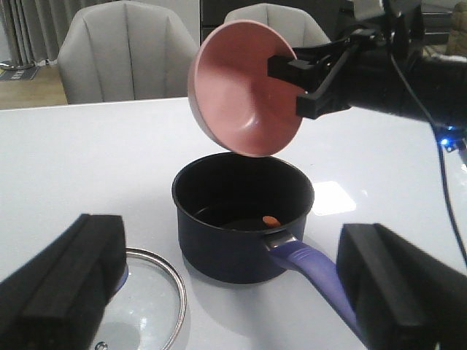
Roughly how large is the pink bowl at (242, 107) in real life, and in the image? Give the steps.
Actual size ≈ 12.8 cm
Opposite edges: (246, 20), (246, 154)
Size in pixels = 154 − 20 = 134 px
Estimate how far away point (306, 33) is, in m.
1.304
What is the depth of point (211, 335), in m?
0.361
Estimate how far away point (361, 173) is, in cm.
62.9
